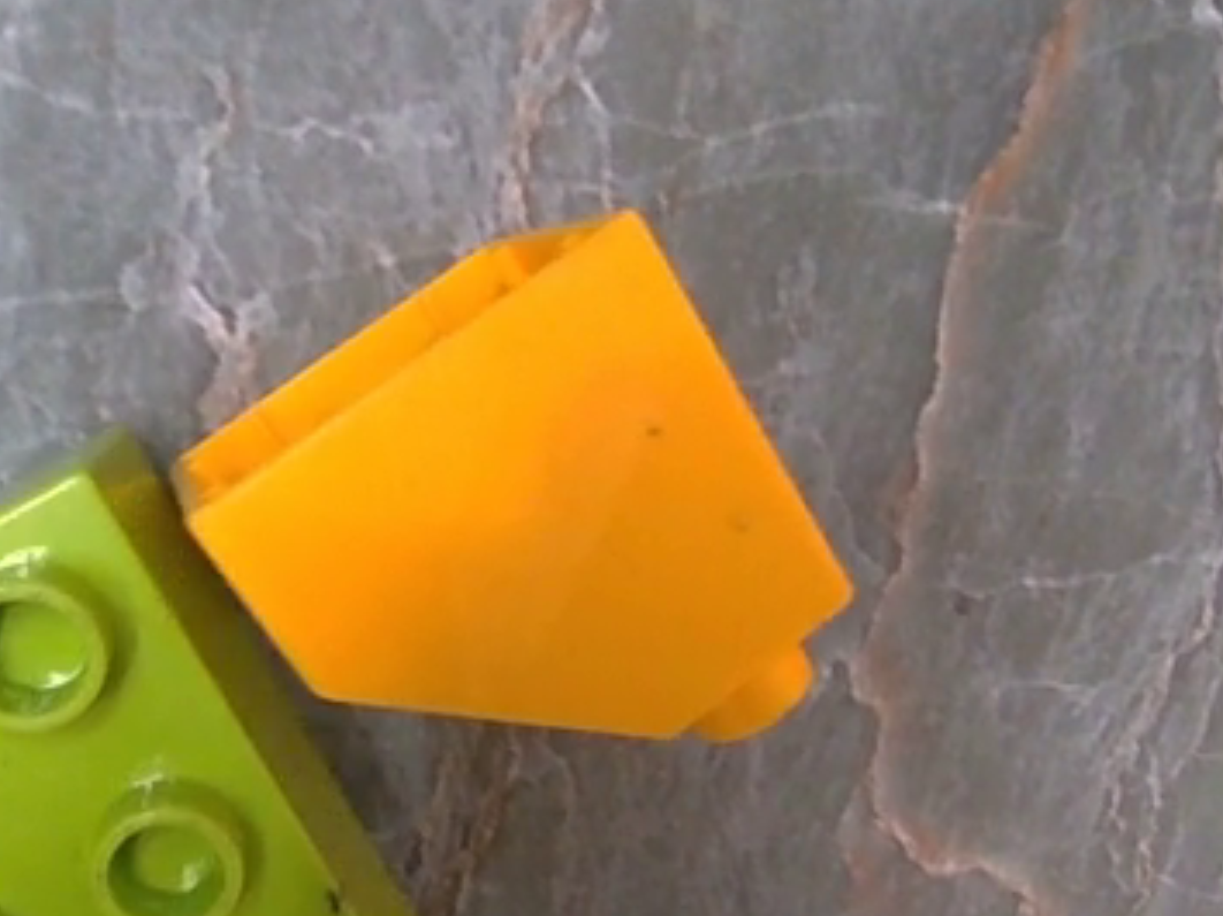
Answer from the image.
Q: From the camera's view, which of the two is not the leftmost: the green lego seen at column 22, row 786 or the orange lego seen at column 519, row 509?
a: the green lego
b: the orange lego
A: b
Q: Moving the center of a region of interest from the orange lego seen at column 519, row 509 over to the green lego seen at column 22, row 786, is the horizontal move to the left or right?
a: left
b: right
A: a
Q: Discarding the one that sits lower in the picture, which of the green lego seen at column 22, row 786 or the orange lego seen at column 519, row 509 is kept?
a: the orange lego
b: the green lego
A: a
